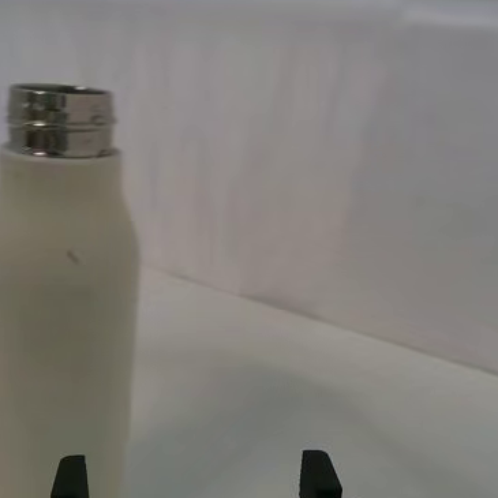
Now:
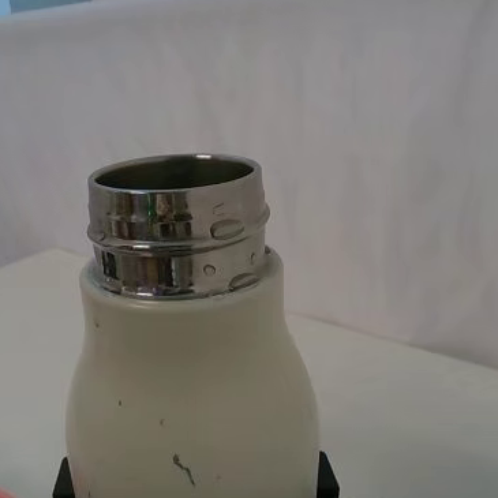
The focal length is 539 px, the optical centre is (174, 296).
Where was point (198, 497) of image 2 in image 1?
[65, 263]
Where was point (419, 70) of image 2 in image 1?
[255, 77]
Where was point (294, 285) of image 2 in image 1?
[153, 243]
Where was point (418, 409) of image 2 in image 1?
[237, 335]
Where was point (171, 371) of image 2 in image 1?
[55, 189]
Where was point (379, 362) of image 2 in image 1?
[215, 304]
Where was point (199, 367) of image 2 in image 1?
[70, 188]
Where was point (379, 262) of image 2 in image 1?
[220, 226]
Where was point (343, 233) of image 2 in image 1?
[194, 201]
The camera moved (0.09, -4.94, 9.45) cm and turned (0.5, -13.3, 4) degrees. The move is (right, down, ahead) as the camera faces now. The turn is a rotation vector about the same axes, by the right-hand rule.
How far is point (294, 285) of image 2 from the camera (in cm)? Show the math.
Match in image 1: (153, 243)
Lens distortion: small
Without the rotation = (153, 243) rotated by (-0.5, 13.3, -4) degrees = (276, 244)
Shift in y = 244 − 285 = -41 px
Pixels from centre = 244 − 296 = -52 px
Depth = (focal length × move down − pixels from centre × move ahead) / shift = (539 × (-4.94) − (-52) × 9.45) / (-41) = (-2662.66 − (-491.4)) / (-41) = -2171.26 / (-41) = 53.0 cm
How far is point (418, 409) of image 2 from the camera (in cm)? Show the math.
Match in image 1: (237, 335)
Lens distortion: small
Without the rotation = (237, 335) rotated by (-0.5, 13.3, -4) degrees = (373, 333)
Shift in y = 333 − 409 = -76 px
Pixels from centre = 333 − 296 = 37 px
Depth = (focal length × move down − pixels from centre × move ahead) / shift = (539 × (-4.94) − 37 × 9.45) / (-76) = (-2662.66 − 349.65) / (-76) = -3012.31 / (-76) = 39.6 cm
